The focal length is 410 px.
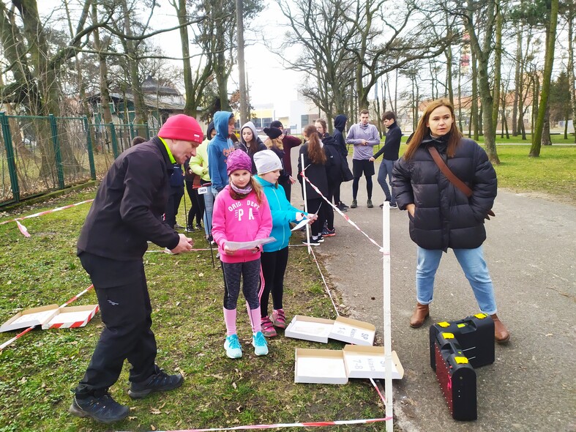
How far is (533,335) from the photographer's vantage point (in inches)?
141

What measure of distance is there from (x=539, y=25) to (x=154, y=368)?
26.0m

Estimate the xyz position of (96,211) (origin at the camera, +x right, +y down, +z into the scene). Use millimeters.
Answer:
(-1213, -30, 2598)

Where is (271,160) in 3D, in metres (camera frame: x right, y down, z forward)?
(-0.15, -0.50, 3.72)

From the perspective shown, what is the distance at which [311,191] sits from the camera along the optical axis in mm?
6797

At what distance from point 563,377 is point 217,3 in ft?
75.9

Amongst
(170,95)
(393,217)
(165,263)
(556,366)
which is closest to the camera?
(556,366)

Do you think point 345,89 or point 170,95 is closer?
point 345,89

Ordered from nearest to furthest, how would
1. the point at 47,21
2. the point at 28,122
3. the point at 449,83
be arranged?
the point at 28,122 → the point at 47,21 → the point at 449,83

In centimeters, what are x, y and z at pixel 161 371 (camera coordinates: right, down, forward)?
(-97, 119, 315)

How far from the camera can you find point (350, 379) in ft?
10.3

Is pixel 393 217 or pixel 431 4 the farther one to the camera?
pixel 431 4

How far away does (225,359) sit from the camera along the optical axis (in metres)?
3.50

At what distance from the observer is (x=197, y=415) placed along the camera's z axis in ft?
9.20

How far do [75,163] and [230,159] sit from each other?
12394 millimetres

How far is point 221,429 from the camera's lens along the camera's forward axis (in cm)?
263

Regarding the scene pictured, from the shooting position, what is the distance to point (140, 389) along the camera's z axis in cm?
301

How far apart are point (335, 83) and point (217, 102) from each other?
9783 millimetres

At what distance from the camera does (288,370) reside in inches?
130

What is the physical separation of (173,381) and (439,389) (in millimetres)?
1961

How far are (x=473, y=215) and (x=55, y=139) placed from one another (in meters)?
12.7

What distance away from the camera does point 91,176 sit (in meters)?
14.9
